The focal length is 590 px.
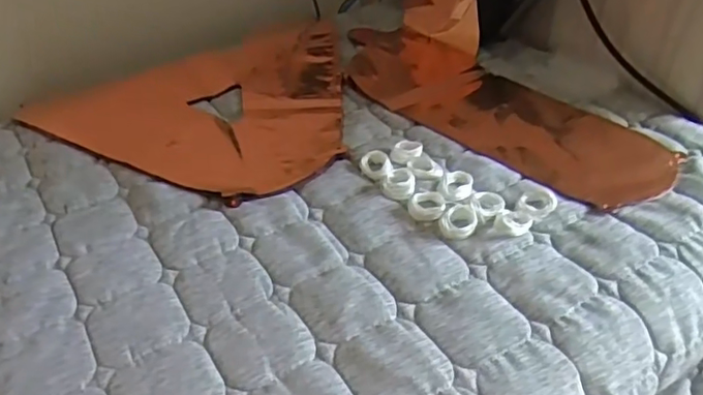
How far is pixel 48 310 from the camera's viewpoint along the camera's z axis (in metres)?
0.435

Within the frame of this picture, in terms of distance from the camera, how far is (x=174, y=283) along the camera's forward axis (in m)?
0.450

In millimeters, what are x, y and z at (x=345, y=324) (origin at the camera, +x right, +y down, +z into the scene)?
(-4, 87, 407)

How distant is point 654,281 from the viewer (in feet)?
1.371

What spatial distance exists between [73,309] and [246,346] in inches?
5.53

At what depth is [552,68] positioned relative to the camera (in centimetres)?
64.2

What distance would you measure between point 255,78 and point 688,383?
537 mm

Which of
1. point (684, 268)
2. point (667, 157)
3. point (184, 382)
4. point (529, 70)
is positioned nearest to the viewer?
point (184, 382)

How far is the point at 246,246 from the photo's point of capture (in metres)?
0.476

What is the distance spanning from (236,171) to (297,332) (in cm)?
19.2

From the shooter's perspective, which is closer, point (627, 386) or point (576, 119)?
point (627, 386)

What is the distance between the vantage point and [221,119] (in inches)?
24.41

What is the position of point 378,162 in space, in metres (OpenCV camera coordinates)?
(0.025, -0.032, 0.537)

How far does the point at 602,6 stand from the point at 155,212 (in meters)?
0.487

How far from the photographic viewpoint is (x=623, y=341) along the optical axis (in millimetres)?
390

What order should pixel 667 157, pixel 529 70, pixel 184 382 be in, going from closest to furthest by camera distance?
pixel 184 382 → pixel 667 157 → pixel 529 70

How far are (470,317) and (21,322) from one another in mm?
322

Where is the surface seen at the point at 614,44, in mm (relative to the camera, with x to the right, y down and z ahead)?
(272, -158, 610)

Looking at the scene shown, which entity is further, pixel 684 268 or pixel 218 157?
pixel 218 157

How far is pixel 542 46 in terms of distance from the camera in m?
0.695

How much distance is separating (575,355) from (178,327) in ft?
0.885

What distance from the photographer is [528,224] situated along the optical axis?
0.462 m

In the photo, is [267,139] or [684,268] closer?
[684,268]
